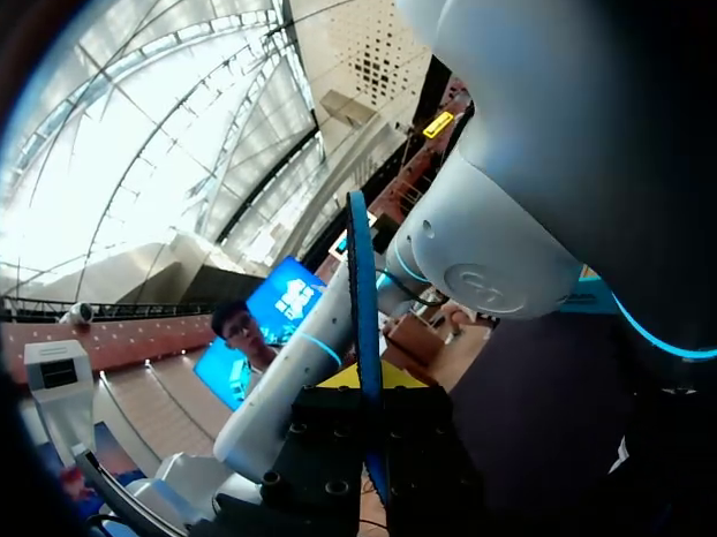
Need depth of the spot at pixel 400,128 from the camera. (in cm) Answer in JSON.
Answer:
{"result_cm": 625}
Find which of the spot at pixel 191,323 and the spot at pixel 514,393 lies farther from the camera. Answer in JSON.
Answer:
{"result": "spot at pixel 191,323"}
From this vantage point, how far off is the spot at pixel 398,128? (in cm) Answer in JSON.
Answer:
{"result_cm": 625}
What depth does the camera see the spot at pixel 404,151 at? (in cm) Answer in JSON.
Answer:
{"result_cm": 673}
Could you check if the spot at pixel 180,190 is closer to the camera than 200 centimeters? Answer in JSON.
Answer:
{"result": false}
